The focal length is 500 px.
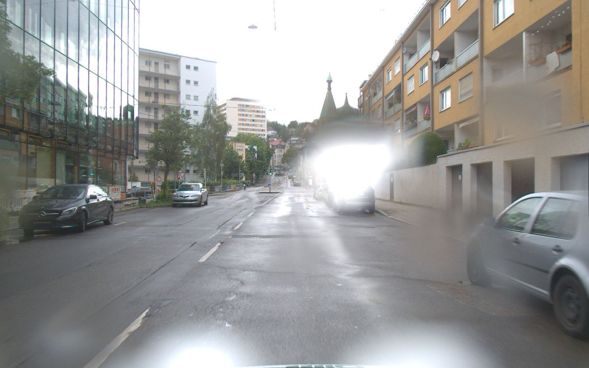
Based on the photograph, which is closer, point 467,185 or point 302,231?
point 302,231

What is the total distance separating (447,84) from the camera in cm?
3330

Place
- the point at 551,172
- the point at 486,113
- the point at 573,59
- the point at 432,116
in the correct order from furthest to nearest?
the point at 432,116 → the point at 486,113 → the point at 573,59 → the point at 551,172

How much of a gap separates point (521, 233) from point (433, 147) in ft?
80.6

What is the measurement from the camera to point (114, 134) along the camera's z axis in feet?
102

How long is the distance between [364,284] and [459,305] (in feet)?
5.60

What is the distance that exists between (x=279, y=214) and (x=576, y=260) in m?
18.4

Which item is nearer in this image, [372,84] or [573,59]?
[573,59]

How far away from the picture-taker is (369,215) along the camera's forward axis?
24264mm

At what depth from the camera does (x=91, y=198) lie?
16044mm

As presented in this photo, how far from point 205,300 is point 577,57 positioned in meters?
17.1

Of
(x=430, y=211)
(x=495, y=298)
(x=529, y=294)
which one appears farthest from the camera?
(x=430, y=211)

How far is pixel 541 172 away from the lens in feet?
48.8

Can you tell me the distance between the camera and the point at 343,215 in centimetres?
2409

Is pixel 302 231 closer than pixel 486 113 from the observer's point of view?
Yes

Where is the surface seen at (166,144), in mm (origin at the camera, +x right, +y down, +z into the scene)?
(-8635, -2243, 32190)

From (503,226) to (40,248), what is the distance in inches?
423

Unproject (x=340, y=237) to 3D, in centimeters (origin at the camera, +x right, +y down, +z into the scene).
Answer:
(118, 153, 1407)

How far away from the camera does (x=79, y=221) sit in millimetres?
14898

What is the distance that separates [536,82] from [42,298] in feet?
69.7

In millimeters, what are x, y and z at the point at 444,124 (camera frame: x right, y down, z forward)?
(9970, -3718, 34026)

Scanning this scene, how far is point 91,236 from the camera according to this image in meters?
14.6

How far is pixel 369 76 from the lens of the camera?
216ft
